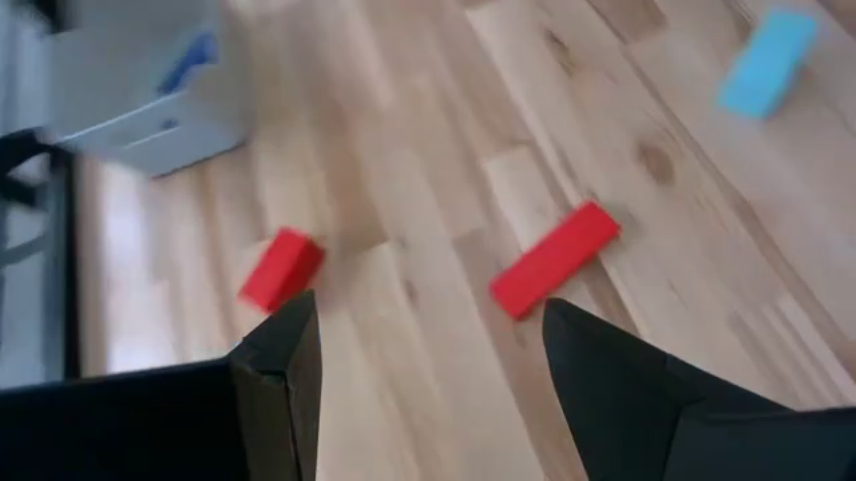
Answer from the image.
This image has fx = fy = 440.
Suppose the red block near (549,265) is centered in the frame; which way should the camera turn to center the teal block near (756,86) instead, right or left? Right.
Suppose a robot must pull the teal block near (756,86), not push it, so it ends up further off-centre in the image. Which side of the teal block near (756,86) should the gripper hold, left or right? Right.
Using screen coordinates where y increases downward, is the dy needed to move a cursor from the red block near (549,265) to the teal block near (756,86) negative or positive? Negative.
